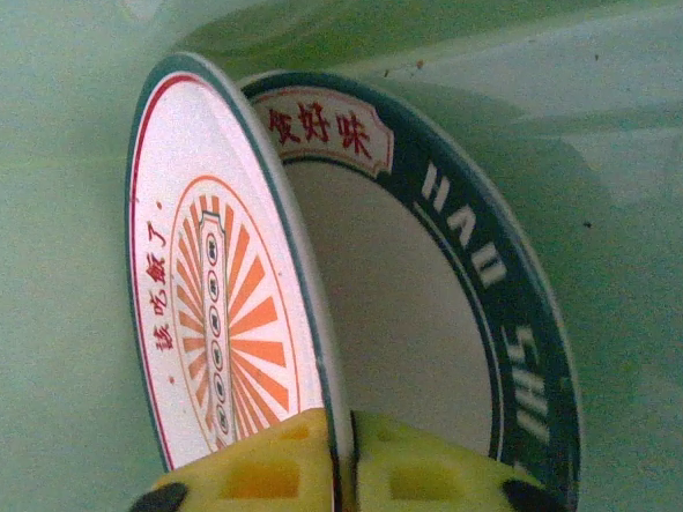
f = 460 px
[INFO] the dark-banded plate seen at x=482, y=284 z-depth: 11.8 centimetres
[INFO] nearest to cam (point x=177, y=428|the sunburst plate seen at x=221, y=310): the sunburst plate seen at x=221, y=310
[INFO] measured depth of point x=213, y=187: 14.8 centimetres
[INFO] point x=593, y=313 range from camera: 12.3 centimetres
